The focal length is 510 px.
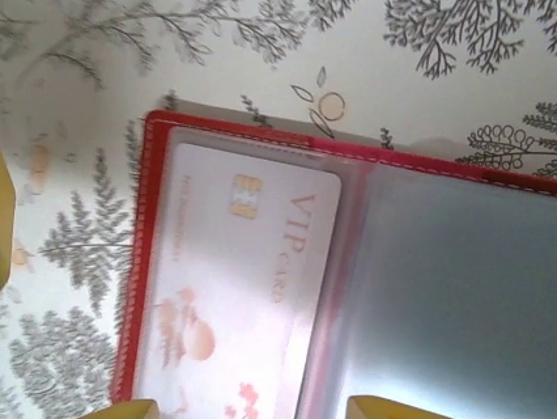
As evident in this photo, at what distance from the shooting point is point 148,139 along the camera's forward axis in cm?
16.7

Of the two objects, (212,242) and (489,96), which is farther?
(212,242)

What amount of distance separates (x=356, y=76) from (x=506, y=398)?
0.279 ft

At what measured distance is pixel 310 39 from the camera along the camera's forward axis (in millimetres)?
140

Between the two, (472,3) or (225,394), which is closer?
(472,3)

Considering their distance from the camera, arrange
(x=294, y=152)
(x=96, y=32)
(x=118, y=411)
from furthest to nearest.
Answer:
(x=96, y=32) > (x=294, y=152) > (x=118, y=411)

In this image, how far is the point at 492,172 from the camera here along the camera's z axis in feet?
0.39

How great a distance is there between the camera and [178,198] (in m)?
0.16

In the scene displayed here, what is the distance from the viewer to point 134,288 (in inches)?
6.77

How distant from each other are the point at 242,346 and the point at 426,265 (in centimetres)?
5.8

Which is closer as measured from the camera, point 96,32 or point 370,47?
point 370,47

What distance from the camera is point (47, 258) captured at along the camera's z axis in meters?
0.20

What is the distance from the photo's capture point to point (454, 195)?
120 millimetres

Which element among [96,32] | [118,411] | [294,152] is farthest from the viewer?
[96,32]

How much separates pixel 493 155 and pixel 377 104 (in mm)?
30

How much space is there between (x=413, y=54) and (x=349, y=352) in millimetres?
77

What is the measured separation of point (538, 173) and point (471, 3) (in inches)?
1.63

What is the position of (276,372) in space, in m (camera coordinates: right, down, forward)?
(-0.001, 0.047, 0.146)

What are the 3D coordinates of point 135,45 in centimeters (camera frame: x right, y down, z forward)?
(-4.8, -5.5, 17.1)

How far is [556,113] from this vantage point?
0.11 metres

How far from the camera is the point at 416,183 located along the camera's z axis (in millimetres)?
124

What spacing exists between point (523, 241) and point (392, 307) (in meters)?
0.03

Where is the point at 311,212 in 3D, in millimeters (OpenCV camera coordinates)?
(8, 1, 134)
